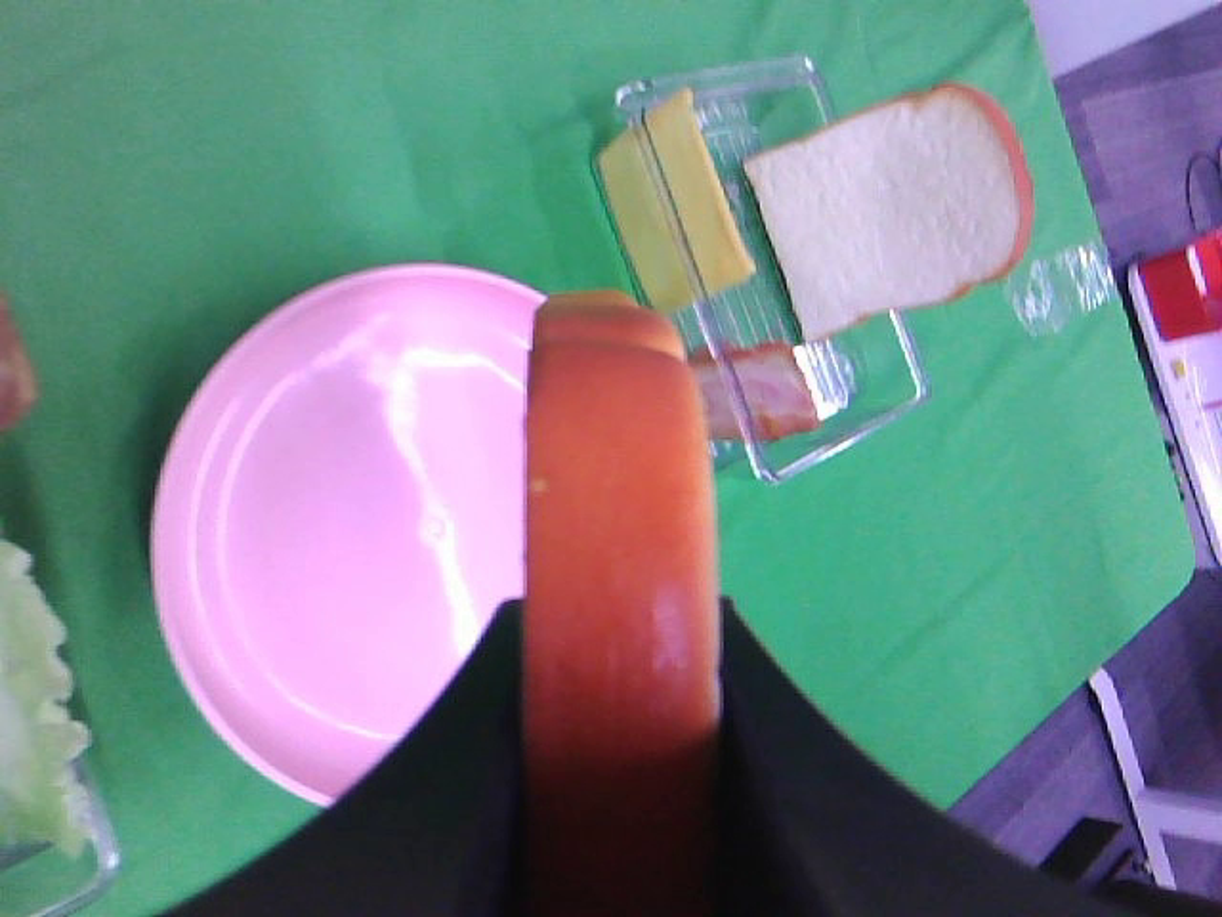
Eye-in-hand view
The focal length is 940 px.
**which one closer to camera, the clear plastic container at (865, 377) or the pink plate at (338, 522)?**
pink plate

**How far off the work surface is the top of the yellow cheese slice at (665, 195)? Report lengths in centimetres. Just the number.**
7.3

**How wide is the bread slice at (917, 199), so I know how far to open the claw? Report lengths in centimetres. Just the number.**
12.8

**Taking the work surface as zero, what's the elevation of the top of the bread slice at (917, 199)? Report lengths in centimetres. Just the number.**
12.9

